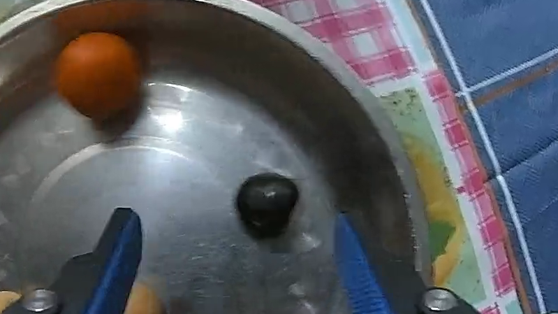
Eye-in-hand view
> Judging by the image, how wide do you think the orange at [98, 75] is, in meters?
0.036
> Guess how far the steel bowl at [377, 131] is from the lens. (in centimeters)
15.9
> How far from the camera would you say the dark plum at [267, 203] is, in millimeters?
162
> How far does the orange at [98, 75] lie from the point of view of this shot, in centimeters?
16.1
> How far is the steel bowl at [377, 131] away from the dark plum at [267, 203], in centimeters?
5.1
